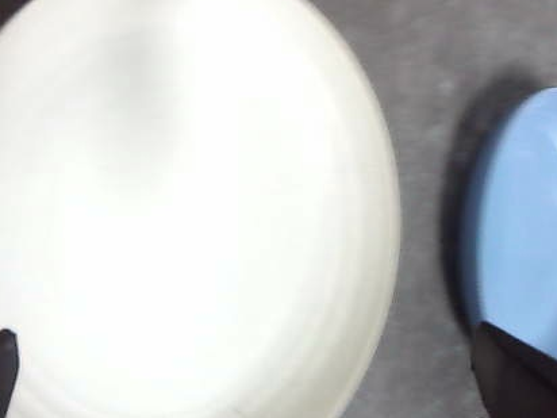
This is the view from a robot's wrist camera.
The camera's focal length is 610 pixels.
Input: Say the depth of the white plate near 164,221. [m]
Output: 0.239 meters
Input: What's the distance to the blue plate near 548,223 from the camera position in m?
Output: 0.433 meters
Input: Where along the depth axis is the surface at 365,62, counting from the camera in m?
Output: 0.316 meters
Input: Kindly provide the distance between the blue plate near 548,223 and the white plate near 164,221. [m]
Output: 0.301 meters
